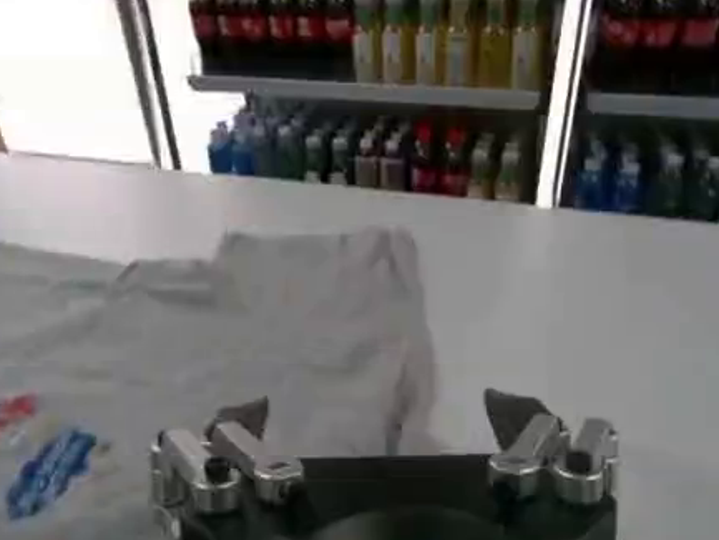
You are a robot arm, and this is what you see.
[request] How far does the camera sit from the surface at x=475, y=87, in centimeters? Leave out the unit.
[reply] 124.7
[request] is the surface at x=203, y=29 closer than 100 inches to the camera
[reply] yes
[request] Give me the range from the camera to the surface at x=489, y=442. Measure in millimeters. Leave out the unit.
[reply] 308
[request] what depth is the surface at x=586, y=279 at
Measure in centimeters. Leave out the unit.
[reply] 44.6
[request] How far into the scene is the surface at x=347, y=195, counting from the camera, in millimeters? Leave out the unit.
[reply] 607
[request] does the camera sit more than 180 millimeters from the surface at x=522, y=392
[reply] yes
